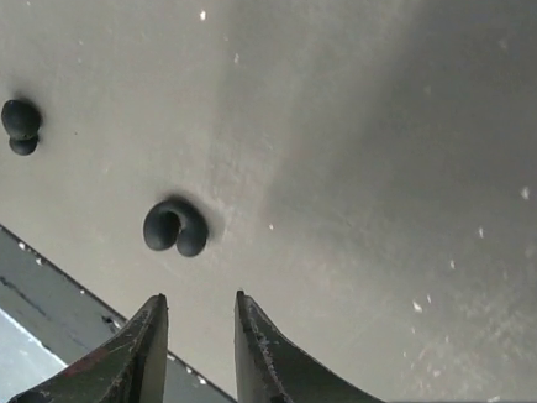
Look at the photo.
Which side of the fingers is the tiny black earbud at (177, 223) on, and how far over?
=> Around 1.1 cm to the left.
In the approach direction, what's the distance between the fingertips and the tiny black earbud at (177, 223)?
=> 5.3 cm along the approach axis.
